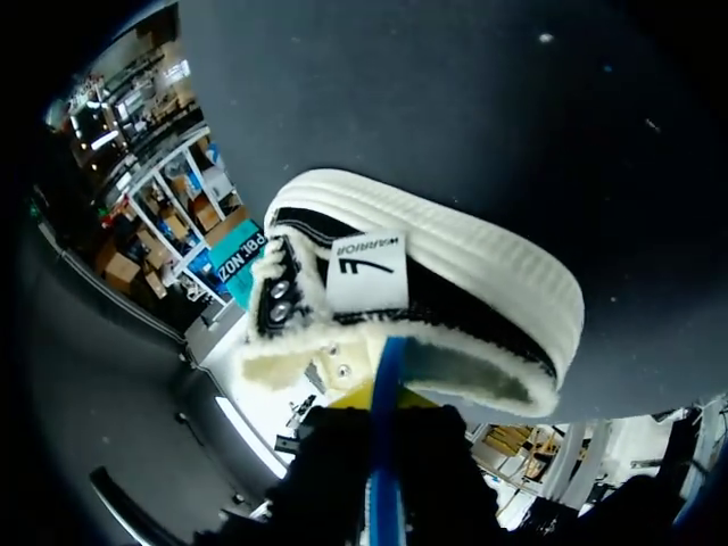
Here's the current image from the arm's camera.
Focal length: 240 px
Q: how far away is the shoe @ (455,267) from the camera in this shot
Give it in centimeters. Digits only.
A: 9.8
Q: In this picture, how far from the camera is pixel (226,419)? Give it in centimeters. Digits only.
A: 276.3
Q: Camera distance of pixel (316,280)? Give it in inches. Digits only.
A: 4.5
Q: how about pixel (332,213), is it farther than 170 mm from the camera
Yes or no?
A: No.
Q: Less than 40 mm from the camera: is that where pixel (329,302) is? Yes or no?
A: No.
